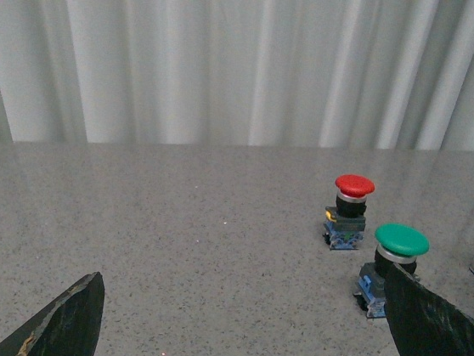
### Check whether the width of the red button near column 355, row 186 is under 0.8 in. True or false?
False.

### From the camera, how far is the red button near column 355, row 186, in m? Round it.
0.34 m.

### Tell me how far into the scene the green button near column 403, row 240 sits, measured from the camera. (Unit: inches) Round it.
10 in.

